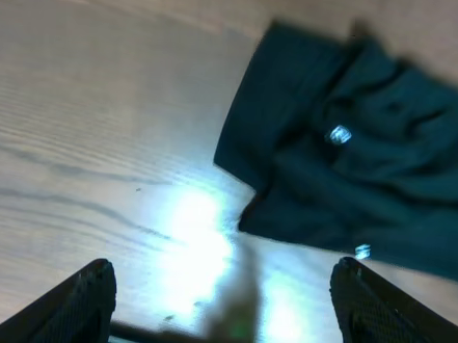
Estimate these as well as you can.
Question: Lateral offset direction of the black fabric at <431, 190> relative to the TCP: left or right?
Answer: right

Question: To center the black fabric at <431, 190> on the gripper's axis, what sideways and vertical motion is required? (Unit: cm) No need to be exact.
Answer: 23 centimetres right, then 13 centimetres down

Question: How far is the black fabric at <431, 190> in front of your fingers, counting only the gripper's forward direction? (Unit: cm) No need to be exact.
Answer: 25 centimetres

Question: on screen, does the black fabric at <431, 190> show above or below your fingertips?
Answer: above

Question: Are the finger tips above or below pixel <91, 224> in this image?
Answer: below

